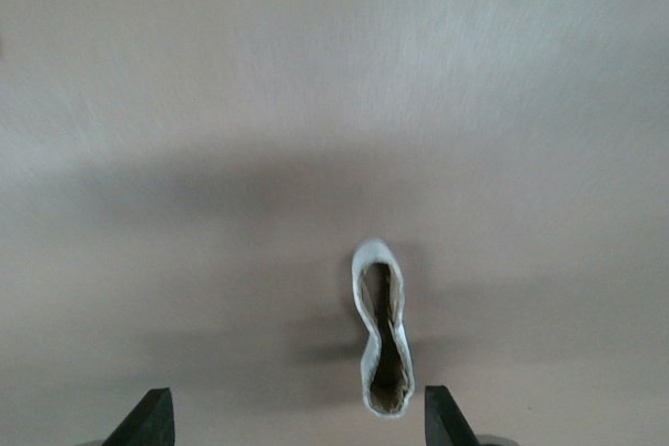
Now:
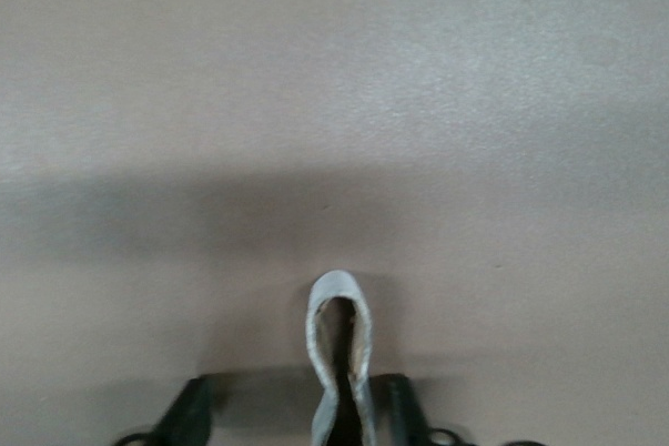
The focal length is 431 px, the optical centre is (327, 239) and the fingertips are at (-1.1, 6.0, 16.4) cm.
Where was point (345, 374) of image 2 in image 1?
[385, 322]
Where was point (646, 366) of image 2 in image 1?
[636, 301]
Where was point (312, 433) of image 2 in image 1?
[361, 368]
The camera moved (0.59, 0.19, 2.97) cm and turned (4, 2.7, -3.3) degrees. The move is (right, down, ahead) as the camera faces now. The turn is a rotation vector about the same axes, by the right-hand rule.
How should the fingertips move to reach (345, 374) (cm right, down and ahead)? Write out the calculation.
In image 1: (385, 322)
Lens distortion: small
Corrected for the turn = (385, 322) rotated by (-4, -2.7, 3.3) degrees = (359, 356)
Disparity in y = 356 - 374 = -18 px
Pixels from centre = 356 - 239 = 117 px
Depth = (focal length * move down - pixels from centre * move ahead) / disparity = (431 * 0.19 - 117 * 2.97) / (-18) = (81.89 - 347.49) / (-18) = -265.6 / (-18) = 14.8 cm
Right of the camera = (x - centre x) * depth / focal length = (345 - 327) * 14.8 / 431 = 0.6 cm
Down from the camera = (y - centre y) * depth / focal length = (374 - 239) * 14.8 / 431 = 4.6 cm
Offset = (right, down, depth) - fingertips = (0.6, 4.6, 14.8) - (-1.1, 6.0, 16.4) = (1.7, -1.4, -1.6) cm
Between the fingers? maybe
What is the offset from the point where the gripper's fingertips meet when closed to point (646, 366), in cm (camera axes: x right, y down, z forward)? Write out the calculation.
In image 1: (636, 301)
Lens distortion: small
Corrected for the turn = (636, 301) rotated by (-4, -2.7, 3.3) degrees = (605, 346)
Disparity in x = 605 - 646 = -41 px
Pixels from centre = 605 - 327 = 278 px
Depth = (focal length * move right - pixels from centre * move ahead) / disparity = (431 * 0.59 - 278 * 2.97) / (-41) = (254.29 - 825.66) / (-41) = -571.37 / (-41) = 13.9 cm
Right of the camera ~ 10.4 cm
Down from the camera ~ 4.2 cm
Offset = (right, down, depth) - fingertips = (10.4, 4.2, 13.9) - (-1.1, 6.0, 16.4) = (11.5, -1.8, -2.5) cm
Between the fingers? no
